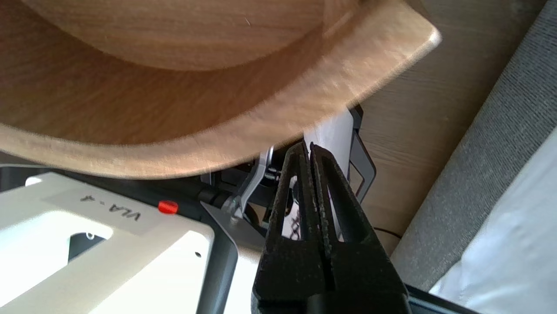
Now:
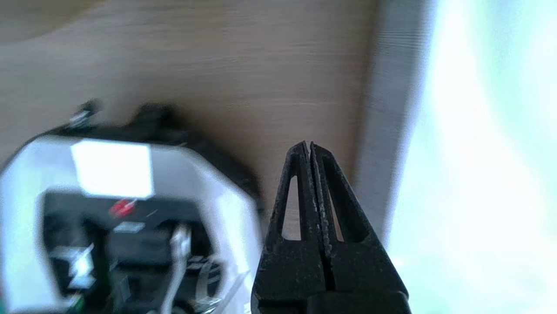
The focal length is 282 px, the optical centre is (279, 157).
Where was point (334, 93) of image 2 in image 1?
[492, 16]
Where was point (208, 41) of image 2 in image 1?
out of view
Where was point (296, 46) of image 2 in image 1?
out of view
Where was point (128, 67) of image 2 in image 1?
out of view
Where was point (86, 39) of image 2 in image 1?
out of view
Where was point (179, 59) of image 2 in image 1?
out of view
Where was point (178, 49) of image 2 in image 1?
out of view
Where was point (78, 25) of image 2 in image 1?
out of view
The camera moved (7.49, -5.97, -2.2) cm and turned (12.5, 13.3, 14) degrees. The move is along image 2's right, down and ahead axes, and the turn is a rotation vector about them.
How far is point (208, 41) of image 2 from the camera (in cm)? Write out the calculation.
In image 1: out of view, so can't triangulate
Depth by eye ~ 61.8 cm
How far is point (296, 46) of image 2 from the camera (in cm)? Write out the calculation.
In image 1: out of view, so can't triangulate
Depth by eye ~ 62.4 cm
